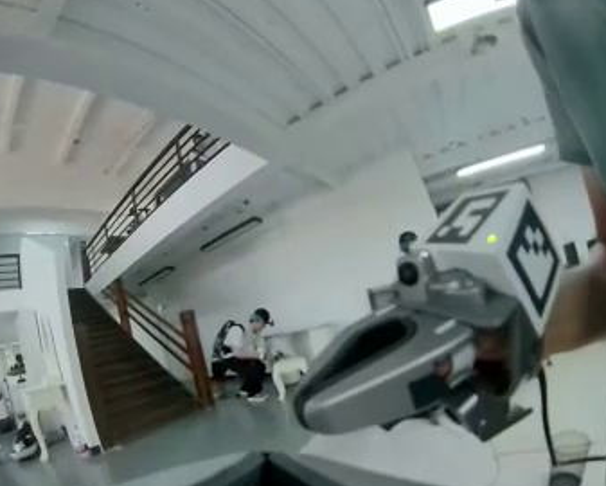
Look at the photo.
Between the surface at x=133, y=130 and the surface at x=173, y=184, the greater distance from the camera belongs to the surface at x=133, y=130.
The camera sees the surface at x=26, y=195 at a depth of 16 feet.
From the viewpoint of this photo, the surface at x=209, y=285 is 16 feet away.
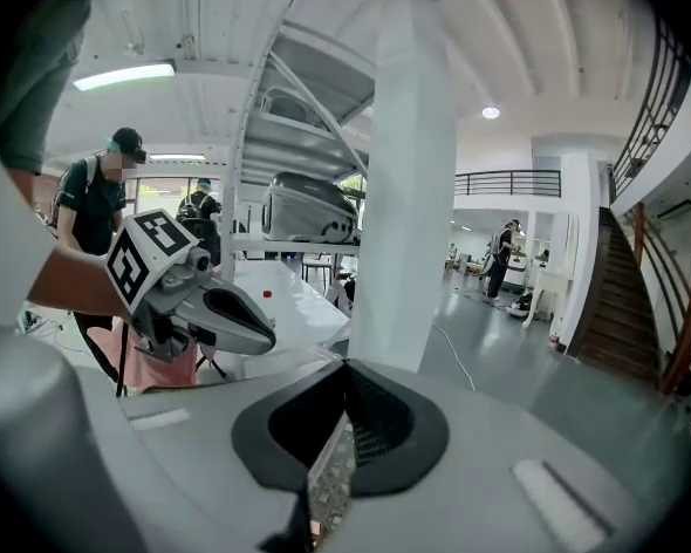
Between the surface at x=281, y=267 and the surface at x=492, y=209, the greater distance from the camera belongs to the surface at x=492, y=209.
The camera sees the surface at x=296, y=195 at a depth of 2 feet.
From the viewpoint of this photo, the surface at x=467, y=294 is 10 feet away.
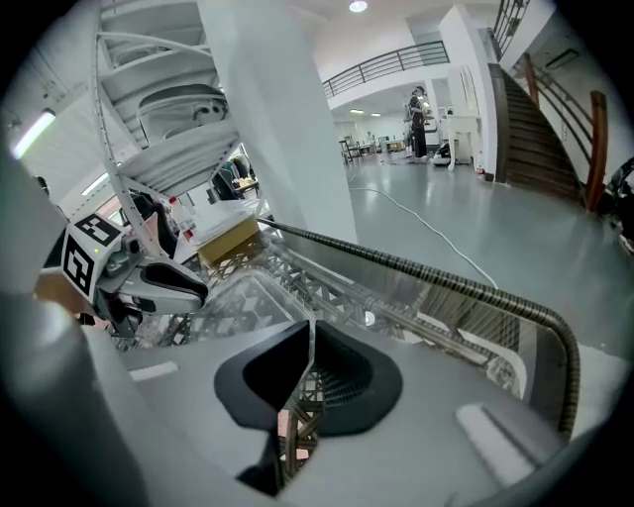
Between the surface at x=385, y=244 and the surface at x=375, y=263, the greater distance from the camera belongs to the surface at x=385, y=244.
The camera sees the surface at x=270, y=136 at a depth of 1 foot.
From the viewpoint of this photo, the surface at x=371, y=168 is 9 feet away.
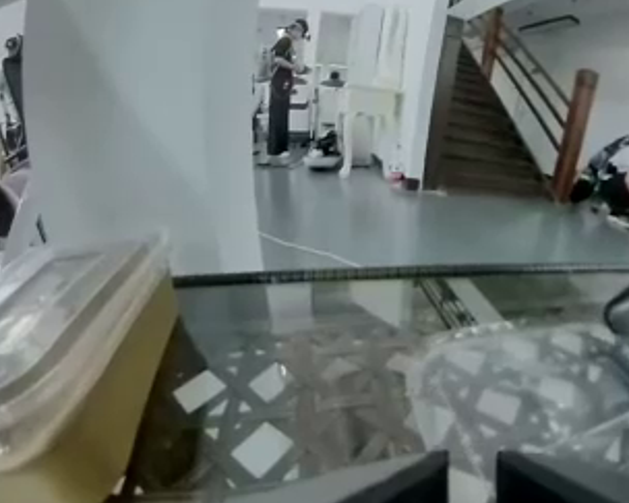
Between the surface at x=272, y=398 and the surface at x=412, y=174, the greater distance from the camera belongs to the surface at x=412, y=174.
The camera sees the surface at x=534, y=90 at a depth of 10 feet.
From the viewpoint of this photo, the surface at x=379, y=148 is 11 feet away.
